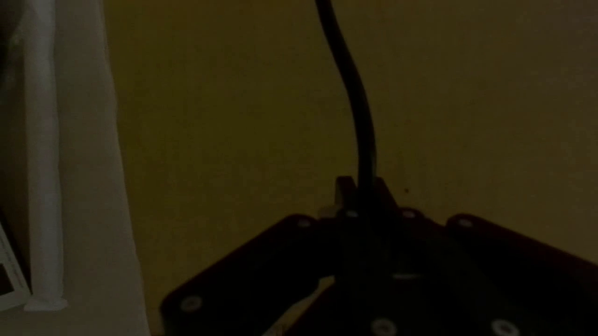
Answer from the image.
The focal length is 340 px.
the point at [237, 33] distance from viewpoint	24.1 centimetres
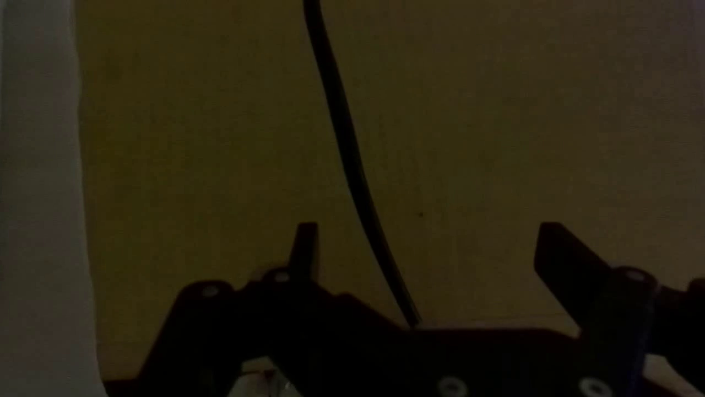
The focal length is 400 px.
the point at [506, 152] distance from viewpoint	23.8 centimetres
